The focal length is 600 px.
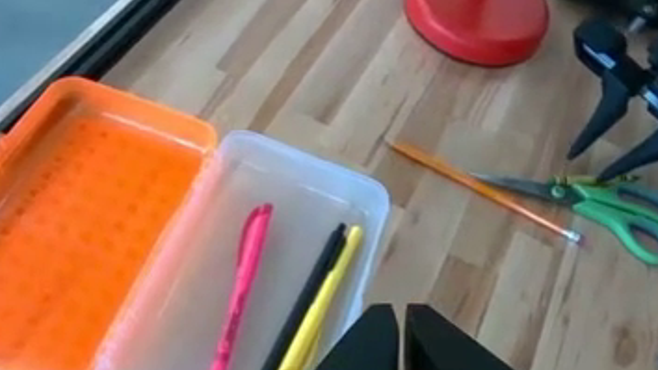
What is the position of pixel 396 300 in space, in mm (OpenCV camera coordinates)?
(51, 86, 444)

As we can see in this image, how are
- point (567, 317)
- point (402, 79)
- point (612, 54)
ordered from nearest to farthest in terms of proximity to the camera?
point (567, 317) → point (612, 54) → point (402, 79)

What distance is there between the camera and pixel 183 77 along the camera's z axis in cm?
53.5

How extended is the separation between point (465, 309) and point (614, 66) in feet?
0.81

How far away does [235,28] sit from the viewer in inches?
22.78

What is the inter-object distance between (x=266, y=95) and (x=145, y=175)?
13.1cm

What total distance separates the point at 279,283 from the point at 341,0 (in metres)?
0.33

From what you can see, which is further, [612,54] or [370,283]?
[612,54]

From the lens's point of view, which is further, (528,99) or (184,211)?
(528,99)

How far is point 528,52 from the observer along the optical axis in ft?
2.01

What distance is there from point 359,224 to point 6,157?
26.3 centimetres

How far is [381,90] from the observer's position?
565 millimetres

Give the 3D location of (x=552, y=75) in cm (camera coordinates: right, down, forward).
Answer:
(22.9, -11.2, 61.6)

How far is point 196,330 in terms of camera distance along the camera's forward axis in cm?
40.2

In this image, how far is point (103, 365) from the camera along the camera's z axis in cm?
36.5

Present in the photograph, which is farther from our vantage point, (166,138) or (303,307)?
(166,138)

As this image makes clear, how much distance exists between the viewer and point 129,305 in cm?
38.6

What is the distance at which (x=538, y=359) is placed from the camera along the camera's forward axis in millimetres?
434

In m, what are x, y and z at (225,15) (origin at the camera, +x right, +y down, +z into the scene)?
(-0.097, -0.159, 0.586)

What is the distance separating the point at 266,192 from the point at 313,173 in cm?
3.9

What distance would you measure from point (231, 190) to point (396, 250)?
0.14 m

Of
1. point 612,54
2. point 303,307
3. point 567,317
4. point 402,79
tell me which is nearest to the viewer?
point 303,307

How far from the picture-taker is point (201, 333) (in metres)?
0.40
